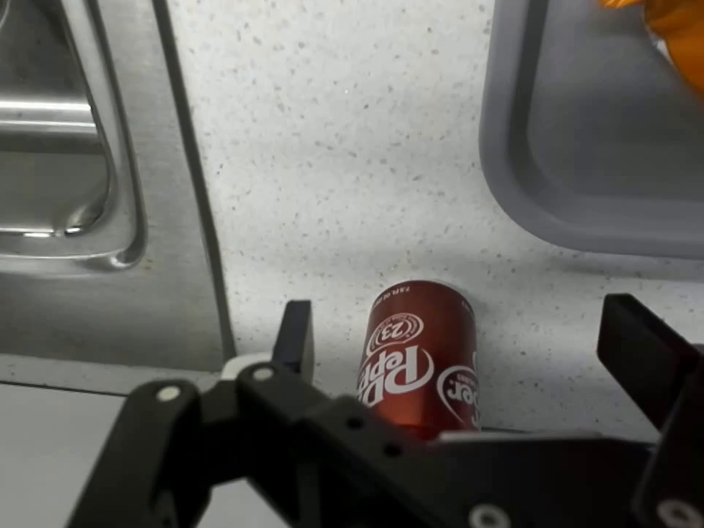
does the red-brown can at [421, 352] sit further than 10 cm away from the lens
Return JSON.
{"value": true}
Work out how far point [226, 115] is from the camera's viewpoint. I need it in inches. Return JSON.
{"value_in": 9.6}
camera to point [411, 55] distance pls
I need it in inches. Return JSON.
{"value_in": 8.6}
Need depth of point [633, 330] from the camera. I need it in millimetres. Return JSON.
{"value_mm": 139}
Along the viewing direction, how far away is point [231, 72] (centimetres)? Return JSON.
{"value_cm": 23.3}
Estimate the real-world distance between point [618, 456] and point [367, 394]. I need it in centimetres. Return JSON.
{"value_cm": 15.2}
